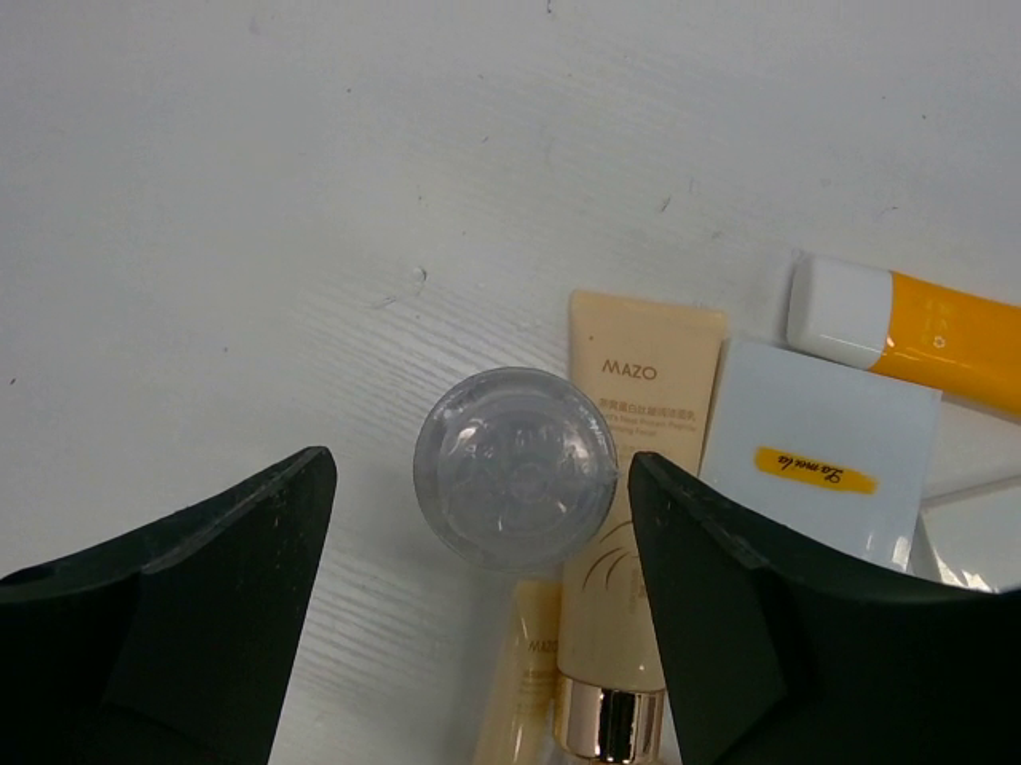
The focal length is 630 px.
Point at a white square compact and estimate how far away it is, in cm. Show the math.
Location: (814, 470)
Edges: (711, 424), (922, 481)
Apparent size = sqrt((922 - 711)^2 + (481 - 424)^2) = 219 px
True size ≈ 7.2 cm
Depth = focal length * true size / apparent size = 630 * 7.2 / 219 = 20.7 cm
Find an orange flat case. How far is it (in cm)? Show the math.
Location: (942, 327)
Edges: (897, 377), (924, 281)
Apparent size = sqrt((924 - 897)^2 + (377 - 281)^2) = 100 px
True size ≈ 3.4 cm
Depth = focal length * true size / apparent size = 630 * 3.4 / 100 = 21.4 cm
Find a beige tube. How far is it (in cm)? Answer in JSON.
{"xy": [642, 415], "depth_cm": 19.9}
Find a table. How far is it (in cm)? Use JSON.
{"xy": [321, 192], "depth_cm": 21.9}
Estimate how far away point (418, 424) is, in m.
0.212
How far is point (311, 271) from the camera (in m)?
0.216
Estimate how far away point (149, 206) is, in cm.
21.7
